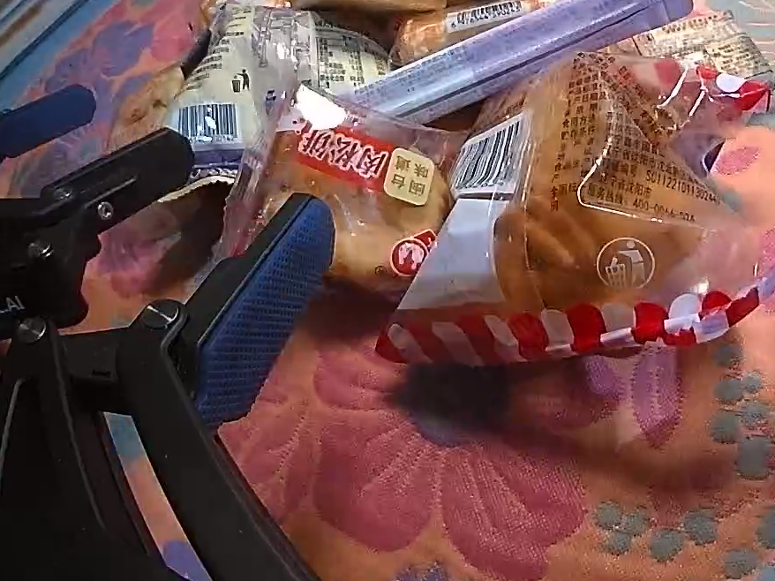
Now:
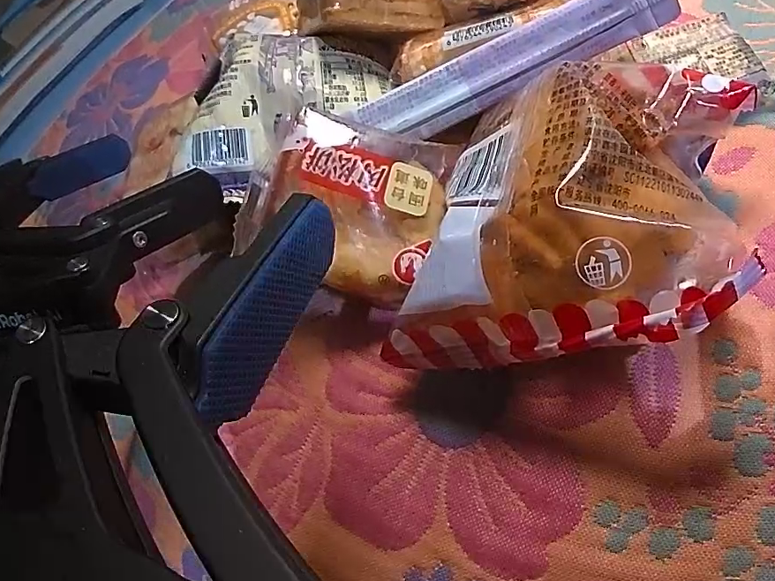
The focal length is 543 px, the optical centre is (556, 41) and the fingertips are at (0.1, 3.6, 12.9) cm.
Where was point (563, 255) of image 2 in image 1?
[575, 253]
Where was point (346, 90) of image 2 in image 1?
[342, 69]
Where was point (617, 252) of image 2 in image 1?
[640, 254]
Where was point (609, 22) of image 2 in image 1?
[622, 14]
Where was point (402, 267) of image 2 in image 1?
[400, 258]
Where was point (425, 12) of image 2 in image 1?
out of view
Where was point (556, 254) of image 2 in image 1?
[567, 251]
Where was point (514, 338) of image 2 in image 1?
[523, 338]
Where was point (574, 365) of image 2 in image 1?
[576, 365]
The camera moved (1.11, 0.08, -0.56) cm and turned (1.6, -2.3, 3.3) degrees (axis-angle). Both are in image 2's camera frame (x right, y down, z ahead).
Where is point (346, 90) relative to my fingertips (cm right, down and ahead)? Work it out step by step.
Same point in image 1: (342, 69)
Lens distortion: small
Corrected for the turn = (342, 69) rotated by (-1.6, 2.3, -3.3) degrees = (369, 95)
Disparity in x = 369 - 346 = 23 px
Pixels from centre = 369 - 556 = -187 px
Depth = (focal length * move right - pixels from centre * move ahead) / disparity = (543 * 1.11 - (-187) * (-0.56)) / 23 = (602.73 - 104.72) / 23 = 498.01 / 23 = 21.7 cm
Right of the camera: about -8.9 cm
Down from the camera: about 2.1 cm
Offset = (right, down, depth) - fingertips = (-8.9, 2.1, 21.7) - (0.1, 3.6, 12.9) = (-9.0, -1.5, 8.8) cm
Between the fingers? no
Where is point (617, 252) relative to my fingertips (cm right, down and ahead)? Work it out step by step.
Same point in image 1: (640, 254)
Lens distortion: small
Corrected for the turn = (640, 254) rotated by (-1.6, 2.3, -3.3) degrees = (676, 267)
Disparity in x = 676 - 617 = 59 px
Pixels from centre = 676 - 556 = 120 px
Depth = (focal length * move right - pixels from centre * move ahead) / disparity = (543 * 1.11 - 120 * (-0.56)) / 59 = (602.73 - (-67.2)) / 59 = 669.93 / 59 = 11.4 cm
Right of the camera: about 1.4 cm
Down from the camera: about 4.7 cm
Offset = (right, down, depth) - fingertips = (1.4, 4.7, 11.4) - (0.1, 3.6, 12.9) = (1.3, 1.1, -1.5) cm
Between the fingers? yes
